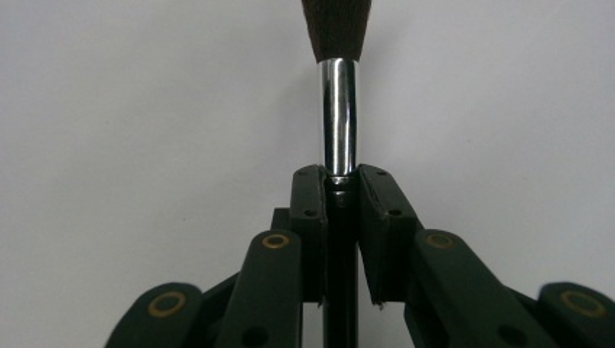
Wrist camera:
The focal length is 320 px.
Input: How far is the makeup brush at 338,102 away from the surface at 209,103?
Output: Roughly 79 millimeters.
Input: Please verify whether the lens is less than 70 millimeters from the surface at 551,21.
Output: No.
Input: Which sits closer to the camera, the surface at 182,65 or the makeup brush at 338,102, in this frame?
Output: The makeup brush at 338,102.
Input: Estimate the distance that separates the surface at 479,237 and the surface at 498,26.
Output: Roughly 96 millimeters.
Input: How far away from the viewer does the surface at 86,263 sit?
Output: Roughly 136 millimeters.
